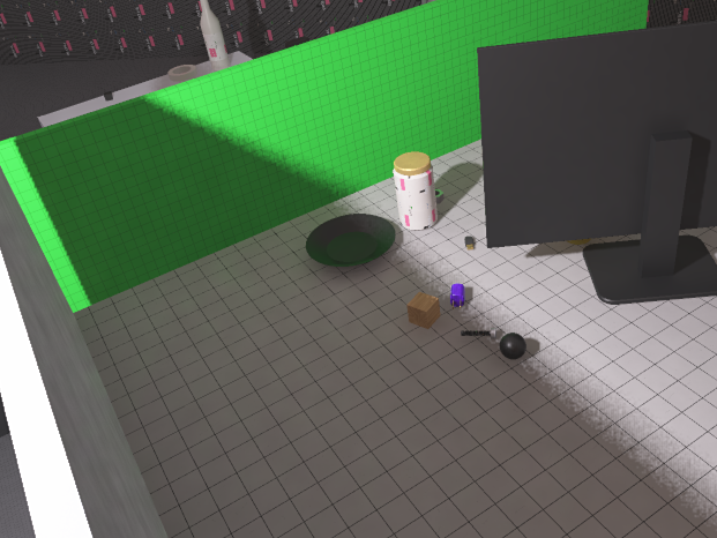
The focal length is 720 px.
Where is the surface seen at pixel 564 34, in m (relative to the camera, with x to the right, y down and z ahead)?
(0.562, -0.643, 1.935)

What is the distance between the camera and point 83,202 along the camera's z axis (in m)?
1.494

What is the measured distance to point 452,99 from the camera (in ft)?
6.060

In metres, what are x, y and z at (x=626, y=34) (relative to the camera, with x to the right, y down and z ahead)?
(0.386, -0.339, 1.016)

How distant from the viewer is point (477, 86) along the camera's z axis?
73.53 inches

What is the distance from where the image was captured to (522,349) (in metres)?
1.134

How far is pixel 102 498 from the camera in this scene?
1.365 feet

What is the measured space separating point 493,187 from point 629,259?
317 millimetres

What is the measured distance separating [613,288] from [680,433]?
313 millimetres

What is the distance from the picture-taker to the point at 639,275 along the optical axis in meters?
1.258

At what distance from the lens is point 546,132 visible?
3.661ft

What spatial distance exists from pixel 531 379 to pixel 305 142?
32.84 inches

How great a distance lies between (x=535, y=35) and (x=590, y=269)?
863 millimetres

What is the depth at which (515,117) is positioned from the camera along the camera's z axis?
110.3cm

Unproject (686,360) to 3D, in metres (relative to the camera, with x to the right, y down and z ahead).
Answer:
(0.507, 0.142, 1.101)

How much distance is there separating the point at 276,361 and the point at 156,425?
213 mm

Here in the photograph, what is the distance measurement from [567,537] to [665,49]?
0.694 metres

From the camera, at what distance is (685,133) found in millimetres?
1097
